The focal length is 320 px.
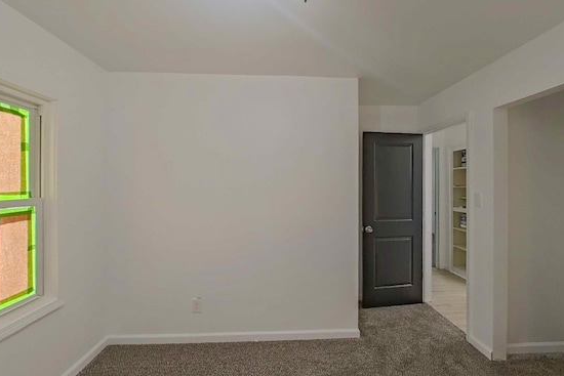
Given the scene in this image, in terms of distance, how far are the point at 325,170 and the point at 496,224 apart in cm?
151

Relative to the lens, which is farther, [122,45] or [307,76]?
[307,76]

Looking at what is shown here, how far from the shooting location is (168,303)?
3051 millimetres

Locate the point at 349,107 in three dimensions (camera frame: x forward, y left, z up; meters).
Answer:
(3.06, -0.64, 0.77)

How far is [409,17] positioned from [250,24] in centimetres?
98

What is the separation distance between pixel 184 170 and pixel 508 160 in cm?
284

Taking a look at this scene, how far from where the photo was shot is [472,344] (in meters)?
2.86

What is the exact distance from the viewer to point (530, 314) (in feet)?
8.95

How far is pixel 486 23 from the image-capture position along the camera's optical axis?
195cm

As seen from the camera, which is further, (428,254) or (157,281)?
(428,254)

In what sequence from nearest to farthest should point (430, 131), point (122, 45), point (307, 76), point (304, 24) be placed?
point (304, 24) < point (122, 45) < point (307, 76) < point (430, 131)

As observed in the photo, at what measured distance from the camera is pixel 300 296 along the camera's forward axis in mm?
3067

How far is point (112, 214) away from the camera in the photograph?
9.96 ft

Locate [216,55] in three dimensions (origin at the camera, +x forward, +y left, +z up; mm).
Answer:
(2590, 512, 1049)

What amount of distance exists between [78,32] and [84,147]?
2.89 ft

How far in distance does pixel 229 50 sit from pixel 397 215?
2.68 metres

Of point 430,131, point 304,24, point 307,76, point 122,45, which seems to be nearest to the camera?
point 304,24

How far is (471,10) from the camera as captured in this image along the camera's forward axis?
71.4 inches

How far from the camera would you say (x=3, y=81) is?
6.28ft

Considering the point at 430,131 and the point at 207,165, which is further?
the point at 430,131

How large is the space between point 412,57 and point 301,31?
0.98 metres

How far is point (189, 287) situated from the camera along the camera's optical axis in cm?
305

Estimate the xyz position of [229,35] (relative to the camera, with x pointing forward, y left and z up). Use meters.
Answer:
(2.22, 0.36, 1.04)
